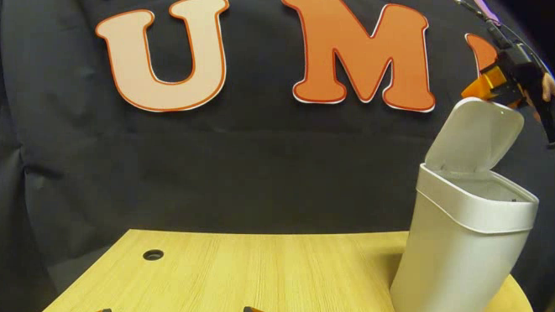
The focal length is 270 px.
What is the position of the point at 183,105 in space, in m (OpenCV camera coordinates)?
(-0.195, -0.130, 0.551)

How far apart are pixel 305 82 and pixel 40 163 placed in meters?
0.674

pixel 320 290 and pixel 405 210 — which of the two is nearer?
pixel 320 290

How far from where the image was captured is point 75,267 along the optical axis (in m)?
0.534

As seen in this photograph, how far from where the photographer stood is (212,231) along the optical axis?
0.675m

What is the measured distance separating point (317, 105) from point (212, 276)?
48.9 cm

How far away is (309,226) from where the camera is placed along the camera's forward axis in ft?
2.285

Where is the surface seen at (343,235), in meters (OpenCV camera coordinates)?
(0.201, 0.239, 0.725)

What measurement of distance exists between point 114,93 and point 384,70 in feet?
2.116

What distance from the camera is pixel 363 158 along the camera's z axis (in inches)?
25.94

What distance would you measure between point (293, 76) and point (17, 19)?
2.286ft

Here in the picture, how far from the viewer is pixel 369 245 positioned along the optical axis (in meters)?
0.674

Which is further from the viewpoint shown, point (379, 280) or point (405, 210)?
point (405, 210)

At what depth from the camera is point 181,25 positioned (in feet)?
1.696

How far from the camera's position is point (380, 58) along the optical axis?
593 mm

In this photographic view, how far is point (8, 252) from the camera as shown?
0.355m
